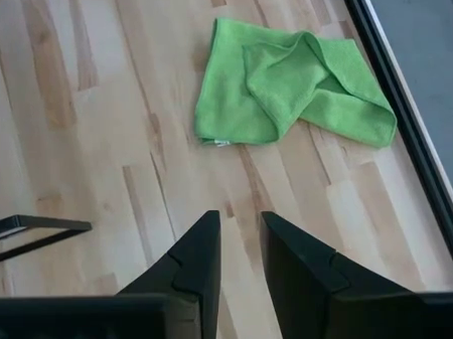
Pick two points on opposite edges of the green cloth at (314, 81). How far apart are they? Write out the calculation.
Physical span ≈ 25.6 cm
Opposite edges: (203, 80), (376, 83)
Apparent span = √((376 − 203)² + (83 − 80)²) = 173 px
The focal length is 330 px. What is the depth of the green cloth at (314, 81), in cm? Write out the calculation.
Distance from the camera = focal length × physical span ÷ apparent span = 330 × 25.6 ÷ 173 = 48.8 cm
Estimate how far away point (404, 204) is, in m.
0.464
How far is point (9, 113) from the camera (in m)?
0.323
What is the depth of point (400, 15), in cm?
158.4
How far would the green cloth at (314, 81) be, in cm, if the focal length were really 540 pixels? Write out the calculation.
Distance from the camera = focal length × physical span ÷ apparent span = 540 × 25.6 ÷ 173 = 79.9 cm
